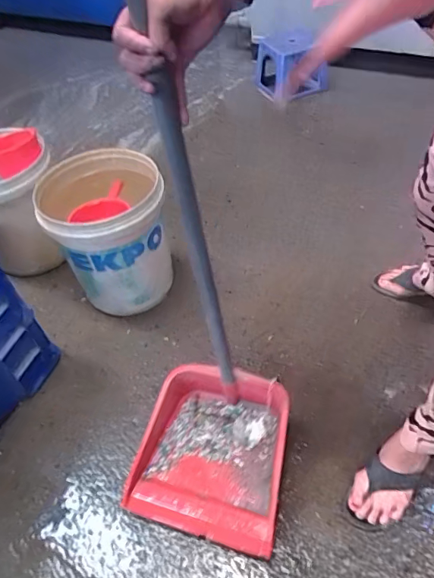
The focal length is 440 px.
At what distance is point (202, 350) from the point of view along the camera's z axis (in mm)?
1126

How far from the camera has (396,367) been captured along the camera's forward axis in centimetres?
104.0

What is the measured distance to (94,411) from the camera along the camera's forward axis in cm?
103.0

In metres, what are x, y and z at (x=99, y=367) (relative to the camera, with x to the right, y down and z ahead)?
(-0.300, 0.200, 1.110)

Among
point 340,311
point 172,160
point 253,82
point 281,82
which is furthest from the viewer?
point 253,82

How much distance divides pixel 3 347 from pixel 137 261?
357 mm

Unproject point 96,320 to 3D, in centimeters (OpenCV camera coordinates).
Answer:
(-34.3, 9.0, 124.4)

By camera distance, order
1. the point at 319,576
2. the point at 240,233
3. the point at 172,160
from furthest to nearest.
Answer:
the point at 240,233 > the point at 319,576 > the point at 172,160

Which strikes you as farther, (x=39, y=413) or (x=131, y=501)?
(x=39, y=413)

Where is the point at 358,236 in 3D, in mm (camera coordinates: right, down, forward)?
(442, -165, 1363)

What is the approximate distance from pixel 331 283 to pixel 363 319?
0.483 ft

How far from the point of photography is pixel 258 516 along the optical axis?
2.628 ft

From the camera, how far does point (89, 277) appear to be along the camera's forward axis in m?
1.106

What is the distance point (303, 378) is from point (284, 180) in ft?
2.712

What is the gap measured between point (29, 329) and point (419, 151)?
4.668 ft

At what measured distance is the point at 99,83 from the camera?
8.047ft

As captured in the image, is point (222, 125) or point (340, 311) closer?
point (340, 311)

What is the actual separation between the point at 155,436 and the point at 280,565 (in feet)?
1.094

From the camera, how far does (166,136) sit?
1.616 feet

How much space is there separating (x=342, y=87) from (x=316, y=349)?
4.324 feet

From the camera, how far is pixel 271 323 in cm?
116.3

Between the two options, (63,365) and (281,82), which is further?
(281,82)

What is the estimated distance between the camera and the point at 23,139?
142.0cm
